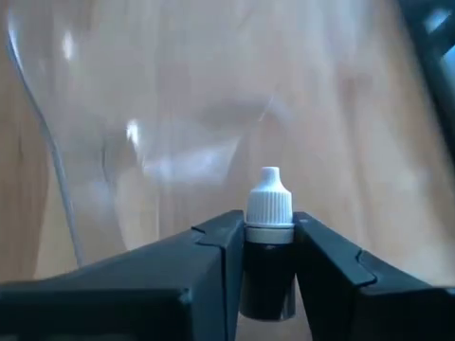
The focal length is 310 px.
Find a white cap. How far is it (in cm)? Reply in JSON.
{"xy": [270, 200], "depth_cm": 9.8}
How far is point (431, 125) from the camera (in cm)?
28.2
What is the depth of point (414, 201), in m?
0.248
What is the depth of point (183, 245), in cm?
7.0
